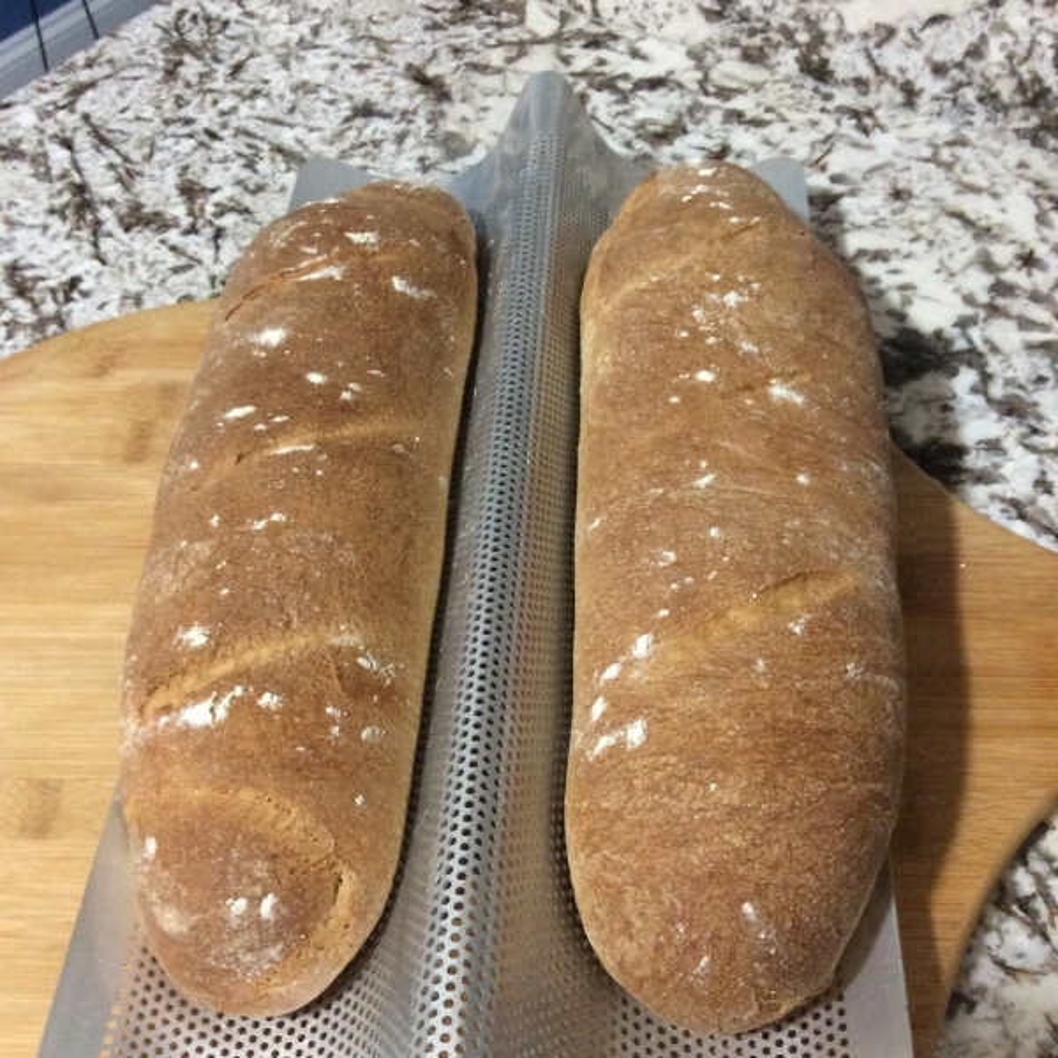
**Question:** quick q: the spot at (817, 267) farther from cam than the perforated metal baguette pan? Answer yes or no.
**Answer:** yes

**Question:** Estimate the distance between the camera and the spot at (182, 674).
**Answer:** around 453 millimetres

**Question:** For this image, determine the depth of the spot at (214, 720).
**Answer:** around 440 millimetres

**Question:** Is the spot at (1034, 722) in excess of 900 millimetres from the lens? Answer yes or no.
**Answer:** no

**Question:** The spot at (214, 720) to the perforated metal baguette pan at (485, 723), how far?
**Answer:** around 80 millimetres

